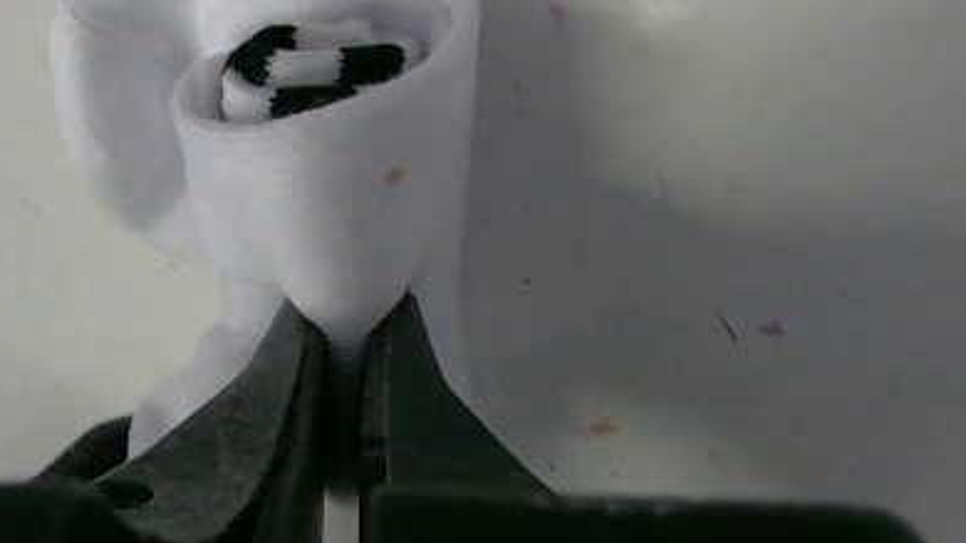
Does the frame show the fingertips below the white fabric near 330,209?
Yes.
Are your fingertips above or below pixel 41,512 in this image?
Above.
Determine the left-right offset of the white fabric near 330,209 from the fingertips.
0.3 cm to the left.
